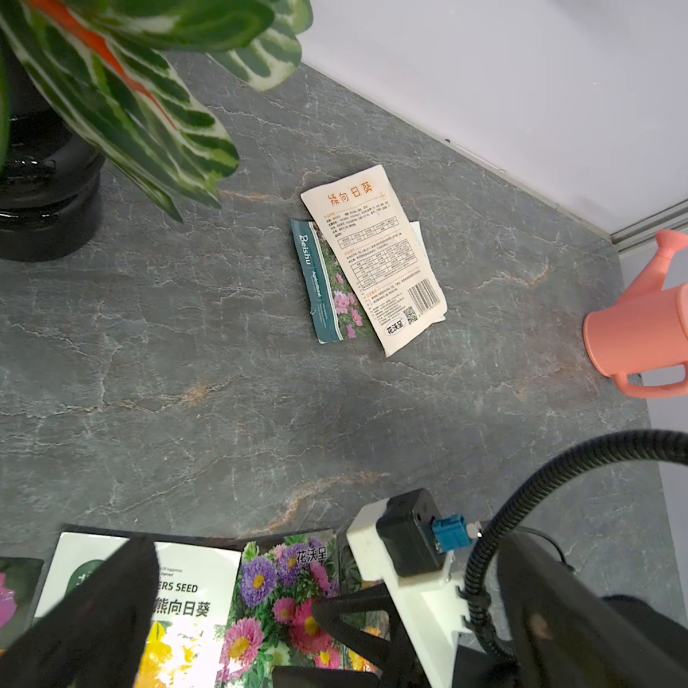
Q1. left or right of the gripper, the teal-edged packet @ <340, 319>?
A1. Right

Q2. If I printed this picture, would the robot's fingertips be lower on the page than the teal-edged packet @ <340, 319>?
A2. Yes

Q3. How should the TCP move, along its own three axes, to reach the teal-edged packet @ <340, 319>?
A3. Right by 1.9 cm, down by 6.2 cm, forward by 27.2 cm

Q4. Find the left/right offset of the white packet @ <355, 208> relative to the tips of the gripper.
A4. Right by 3.8 cm

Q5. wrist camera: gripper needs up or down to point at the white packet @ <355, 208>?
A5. Up

